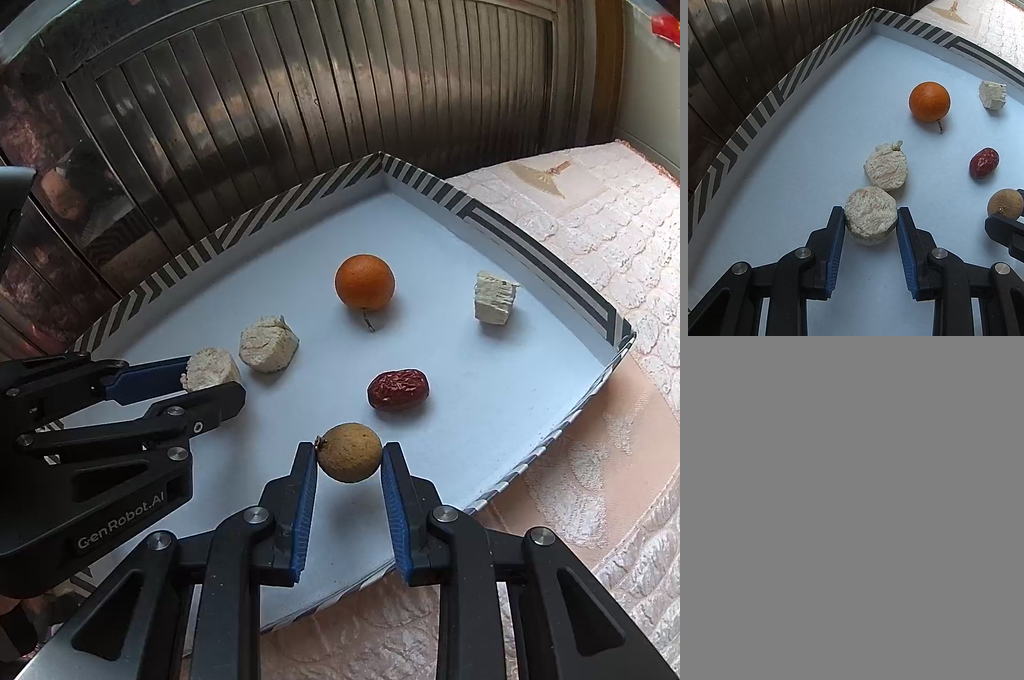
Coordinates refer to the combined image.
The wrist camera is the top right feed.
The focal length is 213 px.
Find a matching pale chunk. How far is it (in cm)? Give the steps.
Position in the image: (886, 170)
Endpoints: (879, 145), (893, 191)
Apparent size = √((893 − 879)² + (191 − 145)²) = 48 px
Actual size ≈ 3.1 cm
Depth = focal length × actual size / apparent size = 213 × 3.1 / 48 = 13.8 cm
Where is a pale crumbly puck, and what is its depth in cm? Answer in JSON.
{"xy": [871, 220], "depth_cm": 11.2}
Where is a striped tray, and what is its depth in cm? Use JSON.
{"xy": [762, 104], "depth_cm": 13.0}
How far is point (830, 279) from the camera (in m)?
0.073
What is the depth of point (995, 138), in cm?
16.7
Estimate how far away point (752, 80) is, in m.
0.216
